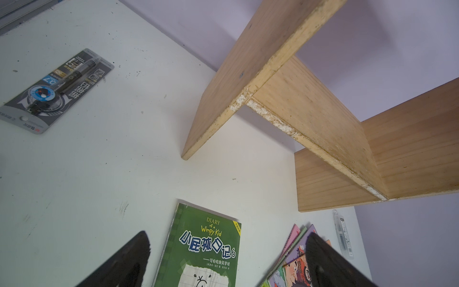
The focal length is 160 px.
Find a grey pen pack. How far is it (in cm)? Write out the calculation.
Pixel: (40, 105)
Endpoints: (45, 75), (68, 109)
Size in pixels = √((68 - 45)² + (109 - 75)²) = 41 px
Physical size ≈ 6.5 cm
Depth = focal length × physical size / size in pixels = 160 × 6.5 / 41 = 25.4 cm
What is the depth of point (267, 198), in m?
0.448
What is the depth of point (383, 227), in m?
0.631
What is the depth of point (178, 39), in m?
0.489
